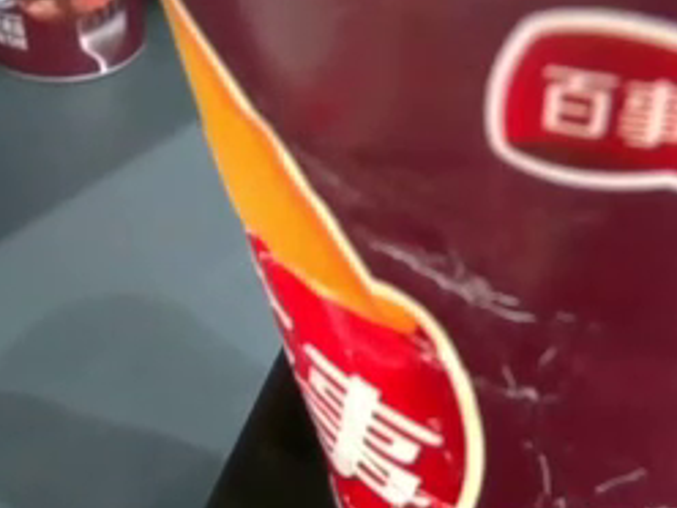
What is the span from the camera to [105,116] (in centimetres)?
35.3

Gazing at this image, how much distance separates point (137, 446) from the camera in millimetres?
265

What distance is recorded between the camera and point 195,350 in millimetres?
290

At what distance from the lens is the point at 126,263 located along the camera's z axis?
0.308m

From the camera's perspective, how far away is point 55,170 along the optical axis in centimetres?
33.0

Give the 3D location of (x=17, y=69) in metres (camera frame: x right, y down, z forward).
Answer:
(-0.118, -0.070, 0.357)

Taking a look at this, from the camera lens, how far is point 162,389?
28.0cm

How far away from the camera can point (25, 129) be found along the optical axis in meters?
0.341

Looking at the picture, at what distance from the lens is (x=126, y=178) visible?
0.334 m

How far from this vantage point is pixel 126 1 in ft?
1.179
